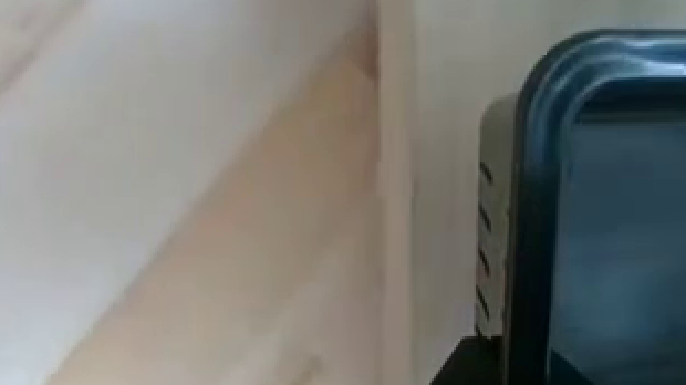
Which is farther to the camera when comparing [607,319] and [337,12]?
[337,12]

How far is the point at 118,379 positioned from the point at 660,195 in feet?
0.405

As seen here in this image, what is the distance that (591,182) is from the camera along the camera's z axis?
4.76 inches

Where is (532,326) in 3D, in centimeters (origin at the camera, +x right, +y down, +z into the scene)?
(2.2, 1.5, 8.1)

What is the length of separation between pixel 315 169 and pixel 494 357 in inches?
3.79

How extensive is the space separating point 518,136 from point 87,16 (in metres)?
0.103

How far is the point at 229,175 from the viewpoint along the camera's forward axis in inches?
6.72

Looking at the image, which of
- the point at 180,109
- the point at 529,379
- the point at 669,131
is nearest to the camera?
the point at 529,379

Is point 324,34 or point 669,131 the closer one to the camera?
point 669,131

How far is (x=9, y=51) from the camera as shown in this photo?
145mm

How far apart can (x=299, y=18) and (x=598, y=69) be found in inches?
4.05

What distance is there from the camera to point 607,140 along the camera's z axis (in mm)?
121

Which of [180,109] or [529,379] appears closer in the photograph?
[529,379]

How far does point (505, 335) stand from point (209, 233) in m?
0.102

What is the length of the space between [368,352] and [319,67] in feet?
0.260

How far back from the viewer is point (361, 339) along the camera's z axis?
0.646 feet

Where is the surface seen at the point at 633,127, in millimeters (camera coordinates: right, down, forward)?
(50, -11, 121)

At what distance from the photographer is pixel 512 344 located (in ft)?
0.265

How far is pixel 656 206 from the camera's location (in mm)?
123

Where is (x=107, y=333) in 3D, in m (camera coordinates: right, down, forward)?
(-0.052, 0.032, 0.163)

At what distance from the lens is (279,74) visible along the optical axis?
172 mm

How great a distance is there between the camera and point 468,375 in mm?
87

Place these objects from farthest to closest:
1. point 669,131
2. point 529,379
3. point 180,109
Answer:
point 180,109
point 669,131
point 529,379
